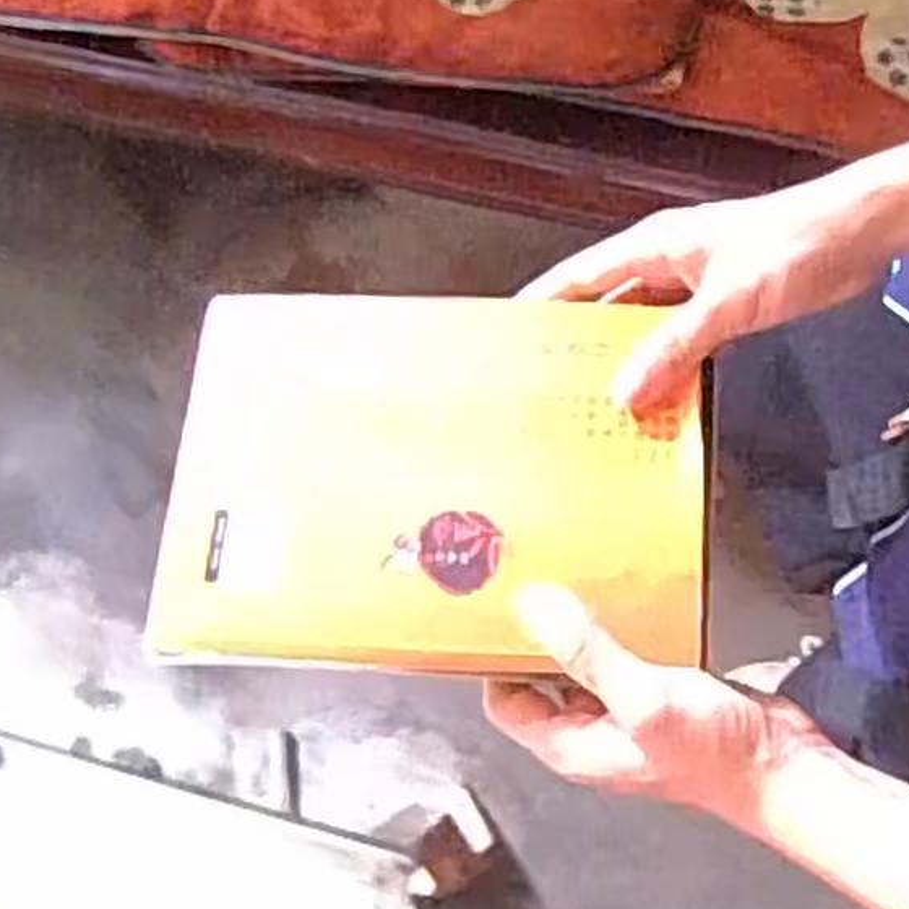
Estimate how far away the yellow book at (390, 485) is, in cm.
49.1
